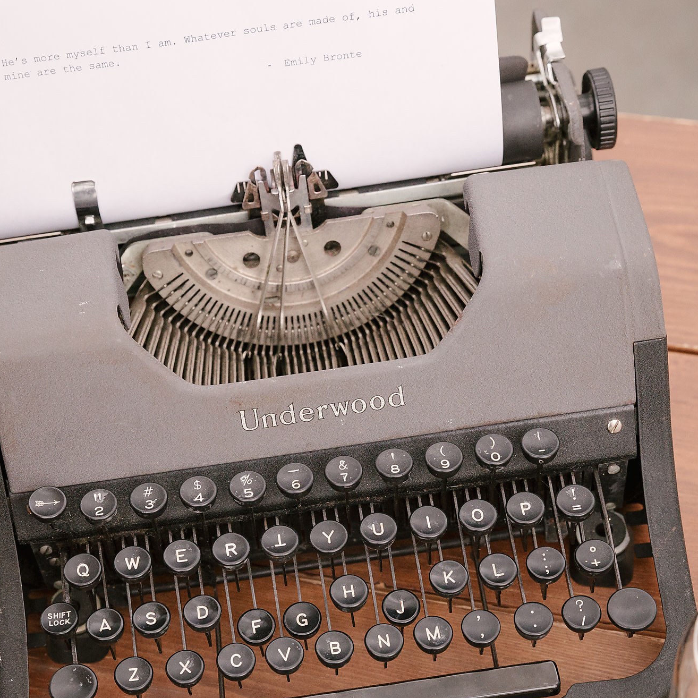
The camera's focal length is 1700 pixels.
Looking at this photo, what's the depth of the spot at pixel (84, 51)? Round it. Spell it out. sixty-seven centimetres
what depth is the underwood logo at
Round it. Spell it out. sixty-five centimetres
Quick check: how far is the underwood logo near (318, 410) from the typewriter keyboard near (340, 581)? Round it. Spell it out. seven centimetres
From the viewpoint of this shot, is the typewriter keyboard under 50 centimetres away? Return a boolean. false
